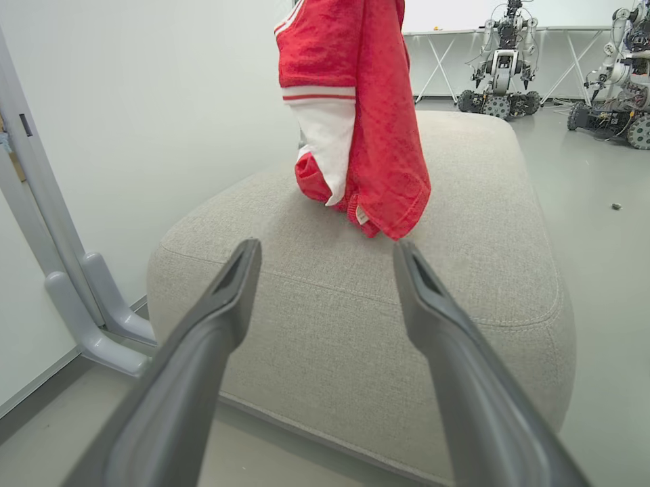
camera range to the seat @ 359,325:
13.8 inches
more remote of pixel 559,241 and pixel 372,361:
Pixel 559,241
camera depth of pixel 427,37:
108.4 inches
extra camera distance pixel 621,63 compared to pixel 460,412:
69.0 inches
pixel 485,286 depth value:
13.4 inches
Euclidean distance pixel 460,412 to the seat @ 359,325:
11.3 inches
